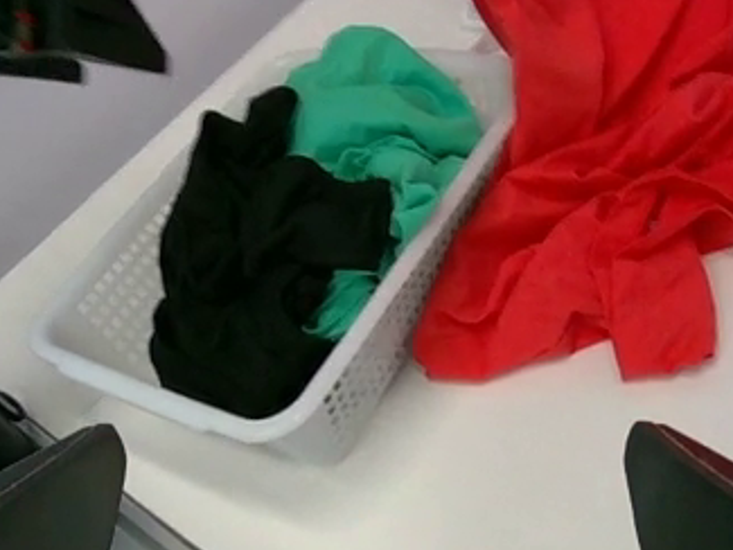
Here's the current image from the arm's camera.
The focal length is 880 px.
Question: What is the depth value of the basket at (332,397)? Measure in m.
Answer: 0.537 metres

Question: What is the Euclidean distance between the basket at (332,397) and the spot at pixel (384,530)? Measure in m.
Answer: 0.088 metres

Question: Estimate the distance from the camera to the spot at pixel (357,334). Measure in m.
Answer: 0.537 metres

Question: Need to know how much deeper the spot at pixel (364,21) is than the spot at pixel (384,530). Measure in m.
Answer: 0.464 metres

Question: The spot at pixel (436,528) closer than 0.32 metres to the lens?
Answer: No

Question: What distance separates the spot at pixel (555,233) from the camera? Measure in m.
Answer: 0.591 metres

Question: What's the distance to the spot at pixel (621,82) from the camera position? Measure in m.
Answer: 0.626 metres

